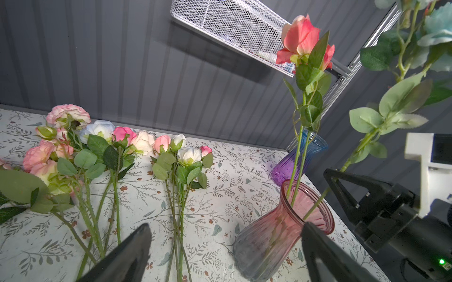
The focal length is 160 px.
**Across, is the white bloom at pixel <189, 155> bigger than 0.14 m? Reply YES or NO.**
NO

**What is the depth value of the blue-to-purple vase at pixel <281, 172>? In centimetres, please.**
Depth: 62.6 cm.

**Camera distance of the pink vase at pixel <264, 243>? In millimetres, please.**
Depth: 302 mm.

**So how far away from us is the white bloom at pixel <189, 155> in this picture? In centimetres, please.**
The camera is 47.4 cm from the white bloom at pixel <189, 155>.

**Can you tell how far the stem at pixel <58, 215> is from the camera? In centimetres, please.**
Close to 29.1 cm.

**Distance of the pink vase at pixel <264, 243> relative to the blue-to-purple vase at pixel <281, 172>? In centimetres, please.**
~36.1 cm

